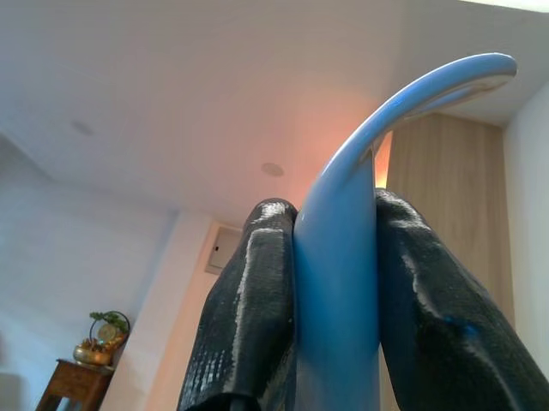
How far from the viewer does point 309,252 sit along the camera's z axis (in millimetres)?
75

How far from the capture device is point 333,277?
7.4cm

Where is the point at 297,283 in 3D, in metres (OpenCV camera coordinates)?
(0.004, 0.017, 0.071)

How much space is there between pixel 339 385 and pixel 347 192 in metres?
0.043

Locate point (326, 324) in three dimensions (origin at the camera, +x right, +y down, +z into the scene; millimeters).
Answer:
(11, 27, 74)

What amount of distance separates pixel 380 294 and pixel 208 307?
0.037 meters

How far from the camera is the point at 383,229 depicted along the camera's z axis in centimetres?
7.7

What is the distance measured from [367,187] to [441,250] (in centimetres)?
1.9

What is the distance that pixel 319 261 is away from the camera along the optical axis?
2.93 inches

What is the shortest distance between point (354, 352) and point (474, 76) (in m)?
0.061

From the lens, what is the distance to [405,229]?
0.073 metres

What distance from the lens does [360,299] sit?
7.5 centimetres

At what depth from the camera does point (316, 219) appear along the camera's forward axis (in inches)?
2.95

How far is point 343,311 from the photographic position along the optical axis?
0.242ft

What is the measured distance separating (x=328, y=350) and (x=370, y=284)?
0.017 m

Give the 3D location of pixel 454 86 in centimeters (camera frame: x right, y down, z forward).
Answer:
(3.6, -2.3, 6.9)

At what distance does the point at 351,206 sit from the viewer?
0.242 ft
